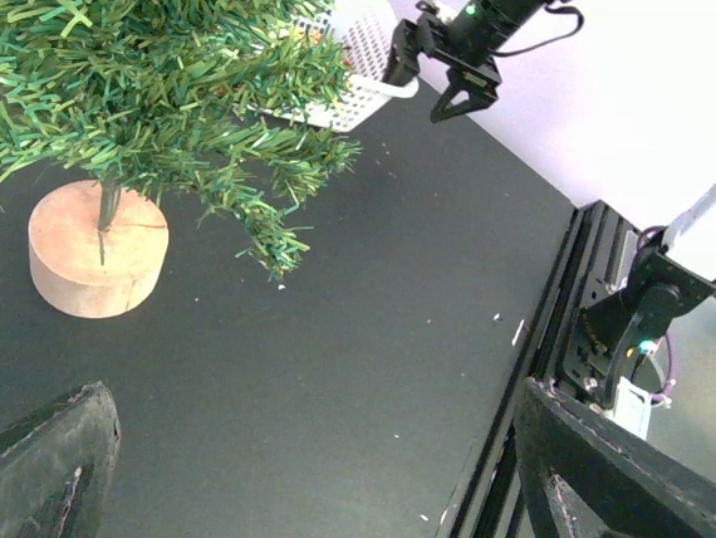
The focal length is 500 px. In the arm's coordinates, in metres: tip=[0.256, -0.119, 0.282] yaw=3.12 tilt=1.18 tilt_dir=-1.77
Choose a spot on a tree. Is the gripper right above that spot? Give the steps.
Tree: at (122, 58)
Spot straight below the gripper: below the picture
Error right in the picture ≈ -0.074 m
Error up in the picture ≈ 0.161 m
Picture right, in the arm's axes = (cos(yaw), sin(yaw)) = (cos(3.12), sin(3.12)) = (-1.000, 0.022)
Picture up, in the arm's axes = (-sin(yaw), cos(yaw)) = (-0.022, -1.000)
Move = error right × picture right + error up × picture up = -0.074 × (-1.000, 0.022) + 0.161 × (-0.022, -1.000) = (0.070, -0.163) m
New position = tip + move = (0.256, -0.119) + (0.070, -0.163) = (0.326, -0.282) m
Distance to move = √(0.070² + (-0.163)²) = 0.177 m
Lined up (within 0.02 m)? 0.177 ≥ 0.02, so no
